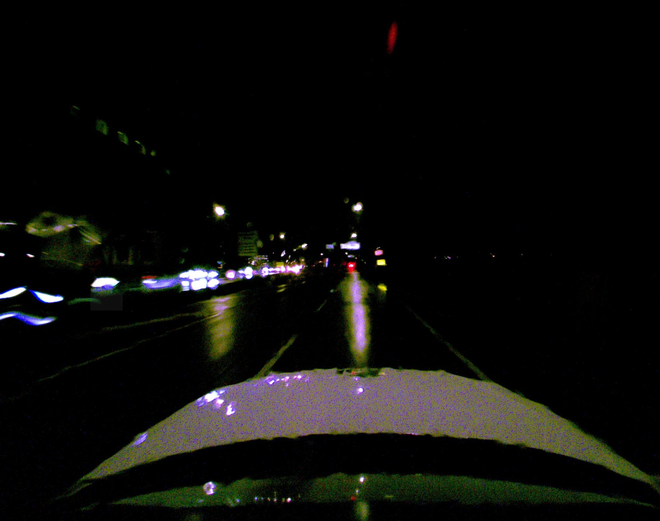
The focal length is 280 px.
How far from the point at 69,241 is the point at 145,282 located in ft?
119

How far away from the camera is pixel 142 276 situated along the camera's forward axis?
22.5 meters

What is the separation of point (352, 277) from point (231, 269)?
53020mm

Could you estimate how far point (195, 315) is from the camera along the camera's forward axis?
9.01 m

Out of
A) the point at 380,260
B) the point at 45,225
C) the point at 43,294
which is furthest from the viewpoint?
the point at 380,260

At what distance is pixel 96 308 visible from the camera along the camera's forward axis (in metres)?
9.87

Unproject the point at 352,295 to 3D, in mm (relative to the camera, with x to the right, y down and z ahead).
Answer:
(6055, 8953, 73565)

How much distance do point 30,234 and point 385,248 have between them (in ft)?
99.9

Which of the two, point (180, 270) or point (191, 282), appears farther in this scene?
point (180, 270)

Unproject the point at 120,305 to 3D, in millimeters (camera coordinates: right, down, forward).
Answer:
(-7236, 1543, 10615)

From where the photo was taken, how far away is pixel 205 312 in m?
9.45

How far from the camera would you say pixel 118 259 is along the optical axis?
46.6 m

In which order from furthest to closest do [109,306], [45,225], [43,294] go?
1. [45,225]
2. [43,294]
3. [109,306]

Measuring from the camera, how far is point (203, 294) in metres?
13.9

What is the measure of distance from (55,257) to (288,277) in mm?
39121

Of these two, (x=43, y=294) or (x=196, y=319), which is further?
(x=43, y=294)

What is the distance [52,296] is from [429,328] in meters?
15.2

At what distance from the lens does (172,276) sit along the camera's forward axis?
160 feet

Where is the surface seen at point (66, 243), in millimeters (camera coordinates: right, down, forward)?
(-39702, -2508, 47092)

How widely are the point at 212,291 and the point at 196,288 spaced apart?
1698 mm

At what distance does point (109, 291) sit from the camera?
15.7 metres

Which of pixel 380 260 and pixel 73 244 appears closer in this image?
pixel 380 260

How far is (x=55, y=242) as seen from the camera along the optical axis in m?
47.5
